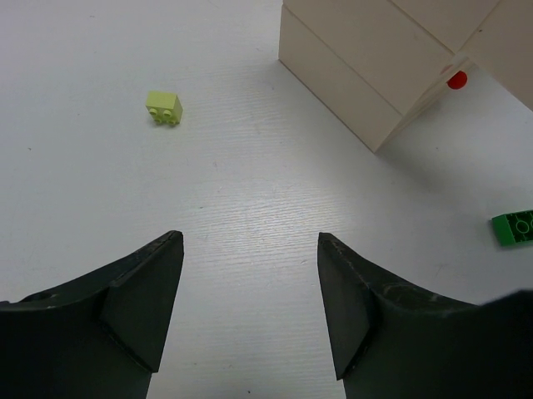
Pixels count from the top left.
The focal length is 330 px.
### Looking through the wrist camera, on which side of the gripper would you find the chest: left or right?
Right.

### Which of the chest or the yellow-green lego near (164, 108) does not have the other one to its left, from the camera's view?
The yellow-green lego.

